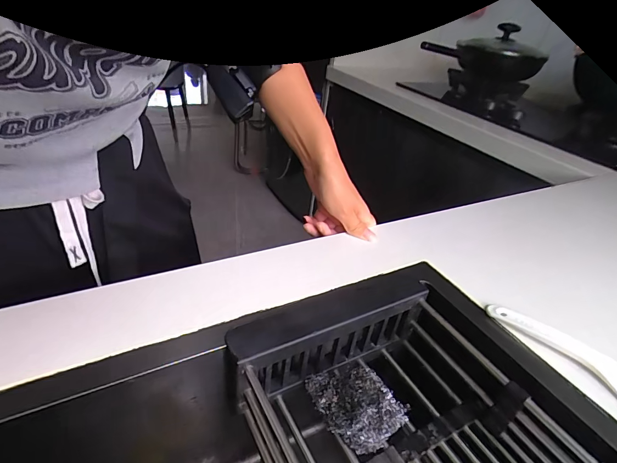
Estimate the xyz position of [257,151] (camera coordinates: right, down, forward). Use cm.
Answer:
(-33.7, -53.0, 241.7)

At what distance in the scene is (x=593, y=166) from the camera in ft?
2.619

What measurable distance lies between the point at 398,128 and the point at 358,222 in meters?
1.002

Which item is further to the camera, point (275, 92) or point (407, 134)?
point (407, 134)

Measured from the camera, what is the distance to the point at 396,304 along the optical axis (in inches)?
14.30

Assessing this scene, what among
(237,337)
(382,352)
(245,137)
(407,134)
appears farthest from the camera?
(245,137)

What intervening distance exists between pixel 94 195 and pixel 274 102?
218 mm

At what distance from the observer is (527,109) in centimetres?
109.9

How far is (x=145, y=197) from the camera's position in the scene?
398mm

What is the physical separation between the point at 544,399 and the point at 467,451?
84 mm

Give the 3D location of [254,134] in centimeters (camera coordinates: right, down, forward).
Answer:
(-35.4, -63.8, 238.5)

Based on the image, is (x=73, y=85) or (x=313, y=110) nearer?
(x=73, y=85)

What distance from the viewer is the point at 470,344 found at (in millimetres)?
341

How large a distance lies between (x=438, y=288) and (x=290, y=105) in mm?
266

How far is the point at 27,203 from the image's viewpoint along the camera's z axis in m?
0.312

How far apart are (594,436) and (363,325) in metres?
0.191

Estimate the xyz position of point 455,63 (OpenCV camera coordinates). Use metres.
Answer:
(0.532, -0.609, 1.320)

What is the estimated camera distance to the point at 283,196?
208.5cm

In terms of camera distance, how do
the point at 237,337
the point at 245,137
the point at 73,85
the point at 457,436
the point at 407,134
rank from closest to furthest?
the point at 73,85 < the point at 237,337 < the point at 457,436 < the point at 407,134 < the point at 245,137

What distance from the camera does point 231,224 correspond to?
2.728m

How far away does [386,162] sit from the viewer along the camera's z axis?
4.506 feet

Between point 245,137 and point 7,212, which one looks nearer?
point 7,212

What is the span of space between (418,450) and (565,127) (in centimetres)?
95.9
